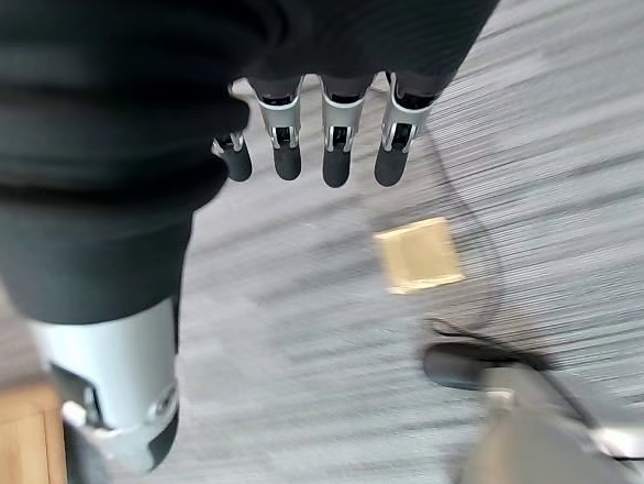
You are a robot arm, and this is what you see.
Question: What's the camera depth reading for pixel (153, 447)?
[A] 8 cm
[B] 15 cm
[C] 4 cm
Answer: A

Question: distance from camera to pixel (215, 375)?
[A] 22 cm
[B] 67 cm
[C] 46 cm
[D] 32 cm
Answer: B

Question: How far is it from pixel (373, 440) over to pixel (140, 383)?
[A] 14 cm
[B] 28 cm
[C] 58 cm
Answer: C

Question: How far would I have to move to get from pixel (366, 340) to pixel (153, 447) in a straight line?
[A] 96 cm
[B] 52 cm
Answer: B

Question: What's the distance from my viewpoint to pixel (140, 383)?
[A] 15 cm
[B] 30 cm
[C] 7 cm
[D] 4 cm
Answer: C

